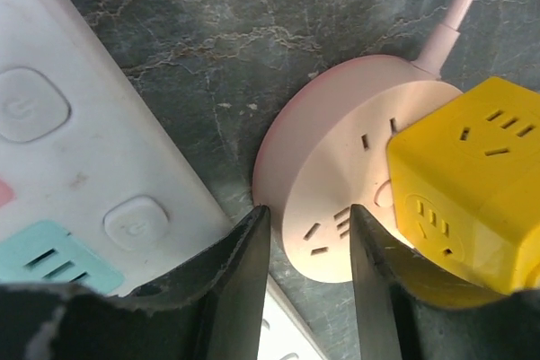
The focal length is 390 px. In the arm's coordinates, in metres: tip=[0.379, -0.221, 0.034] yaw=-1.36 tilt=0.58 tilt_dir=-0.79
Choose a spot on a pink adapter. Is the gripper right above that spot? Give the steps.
Pink adapter: at (321, 169)
Spot straight below the gripper: (307, 214)
Offset right in the image ≈ 0.005 m
Offset up in the image ≈ 0.022 m
Image right, in the arm's axes = (cos(yaw), sin(yaw)) = (cos(-1.36), sin(-1.36)) = (0.209, -0.978)
Image up, in the arm's axes = (-sin(yaw), cos(yaw)) = (0.978, 0.209)
Move = offset right × image right + offset up × image up = 0.005 × (0.209, -0.978) + 0.022 × (0.978, 0.209) = (0.023, 0.000) m
Target = tip + move = (0.379, -0.221) + (0.023, 0.000) = (0.402, -0.221) m
Distance to move = √(0.023² + 0.000²) = 0.023 m
Lined up (within 0.02 m)? 0.023 ≥ 0.02, so no
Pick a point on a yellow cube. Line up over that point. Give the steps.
Yellow cube: at (514, 169)
Spot straight below the gripper: (307, 214)
Offset right in the image ≈ 0.050 m
Offset up in the image ≈ 0.030 m
Image right, in the arm's axes = (cos(yaw), sin(yaw)) = (cos(-1.36), sin(-1.36)) = (0.209, -0.978)
Image up, in the arm's axes = (-sin(yaw), cos(yaw)) = (0.978, 0.209)
Move = offset right × image right + offset up × image up = 0.050 × (0.209, -0.978) + 0.030 × (0.978, 0.209) = (0.040, -0.043) m
Target = tip + move = (0.379, -0.221) + (0.040, -0.043) = (0.419, -0.264) m
Distance to move = √(0.040² + (-0.043)²) = 0.059 m
Lined up already (within 0.02 m)? 0.059 ≥ 0.02, so no
